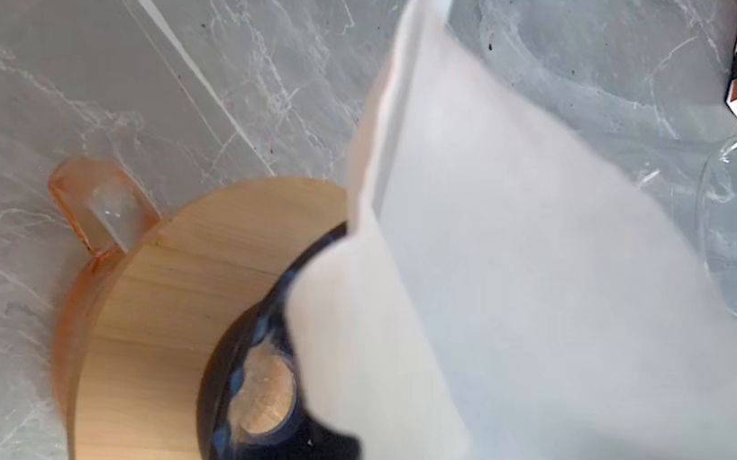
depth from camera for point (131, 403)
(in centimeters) It's 13.5 centimeters away.
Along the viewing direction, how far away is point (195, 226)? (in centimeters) That's 14.8 centimeters.
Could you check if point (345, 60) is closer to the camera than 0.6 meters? Yes.
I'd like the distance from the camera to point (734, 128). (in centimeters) It's about 53.2 centimeters away.
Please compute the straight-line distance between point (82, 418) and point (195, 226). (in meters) Around 0.051 meters, point to point.
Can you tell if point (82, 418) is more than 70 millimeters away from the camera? Yes.
